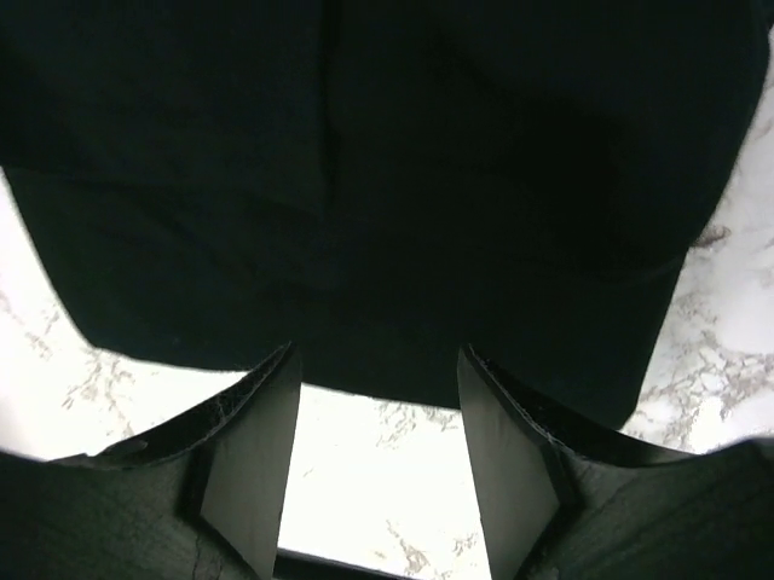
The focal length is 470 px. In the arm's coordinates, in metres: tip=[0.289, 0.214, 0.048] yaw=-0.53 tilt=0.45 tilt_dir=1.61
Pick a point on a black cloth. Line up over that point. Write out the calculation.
Black cloth: at (380, 184)
Spot straight below the gripper: (397, 315)
Error right in the image: about -0.006 m
Error up in the image: about 0.048 m
Image right, in the arm's axes = (cos(yaw), sin(yaw)) = (cos(-0.53), sin(-0.53)) = (0.863, -0.506)
Image up, in the arm's axes = (-sin(yaw), cos(yaw)) = (0.506, 0.863)
Move = error right * image right + error up * image up = -0.006 * (0.863, -0.506) + 0.048 * (0.506, 0.863) = (0.019, 0.044) m
Target = tip + move = (0.289, 0.214) + (0.019, 0.044) = (0.308, 0.258) m
Distance to move = sqrt(0.019^2 + 0.044^2) = 0.048 m
Lined up before the move (within 0.02 m)? 0.048 >= 0.02, so no
